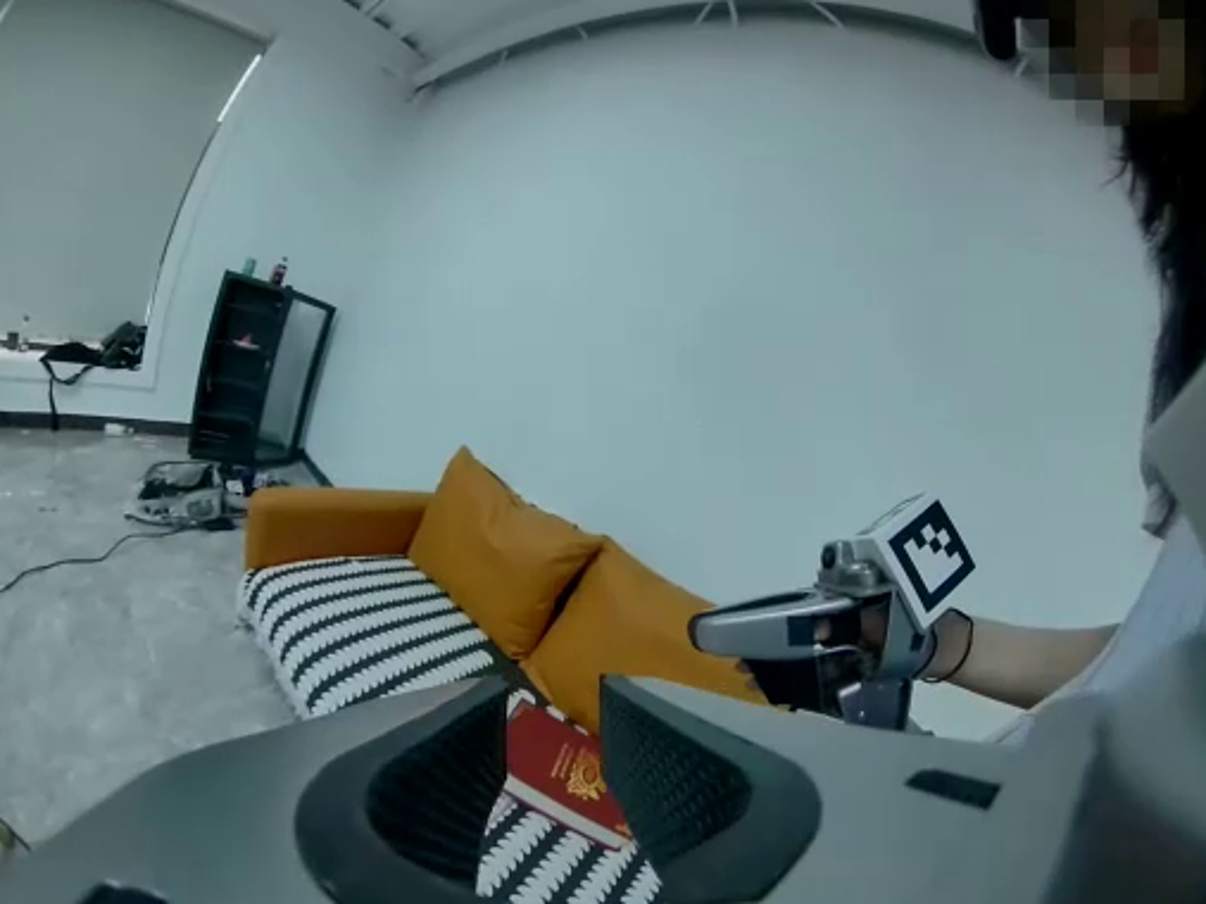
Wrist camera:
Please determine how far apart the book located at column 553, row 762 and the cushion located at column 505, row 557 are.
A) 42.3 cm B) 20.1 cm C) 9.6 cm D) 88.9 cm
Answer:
A
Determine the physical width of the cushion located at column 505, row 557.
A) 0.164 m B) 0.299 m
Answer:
B
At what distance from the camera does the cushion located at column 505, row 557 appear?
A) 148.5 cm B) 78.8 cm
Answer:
B
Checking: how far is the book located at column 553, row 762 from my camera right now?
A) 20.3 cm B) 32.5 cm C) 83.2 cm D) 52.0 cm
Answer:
D
